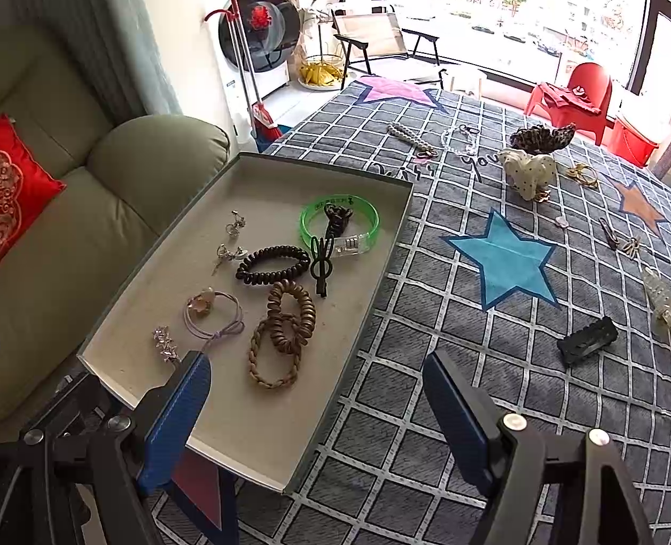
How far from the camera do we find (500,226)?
0.321m

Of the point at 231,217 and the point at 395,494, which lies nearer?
the point at 395,494

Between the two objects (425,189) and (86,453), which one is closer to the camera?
(86,453)

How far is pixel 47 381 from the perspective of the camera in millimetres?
427

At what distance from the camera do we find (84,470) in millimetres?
55

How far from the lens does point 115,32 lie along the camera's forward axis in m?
0.543

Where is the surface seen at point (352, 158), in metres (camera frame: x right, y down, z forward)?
(0.023, -0.142, 0.395)

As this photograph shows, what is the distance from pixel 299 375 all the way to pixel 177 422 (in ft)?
0.516

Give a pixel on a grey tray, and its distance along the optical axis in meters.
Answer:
[153, 269], 0.282 meters

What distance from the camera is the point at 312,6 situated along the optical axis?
55.09 inches

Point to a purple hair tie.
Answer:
[212, 314]

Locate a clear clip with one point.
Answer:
(664, 301)

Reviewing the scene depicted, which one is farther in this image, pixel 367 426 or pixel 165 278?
pixel 165 278

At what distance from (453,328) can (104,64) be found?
1067mm

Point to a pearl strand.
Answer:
(411, 139)

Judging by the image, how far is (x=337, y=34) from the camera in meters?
1.304

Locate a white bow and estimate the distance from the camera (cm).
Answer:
(530, 172), 32.4 cm

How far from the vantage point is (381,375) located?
234 mm

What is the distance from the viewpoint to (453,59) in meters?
1.703

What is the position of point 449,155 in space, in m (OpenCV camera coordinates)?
(0.154, -0.155, 0.402)

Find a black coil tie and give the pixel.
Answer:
(273,265)

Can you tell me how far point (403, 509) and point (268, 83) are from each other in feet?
6.663

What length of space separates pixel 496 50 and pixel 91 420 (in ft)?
7.753
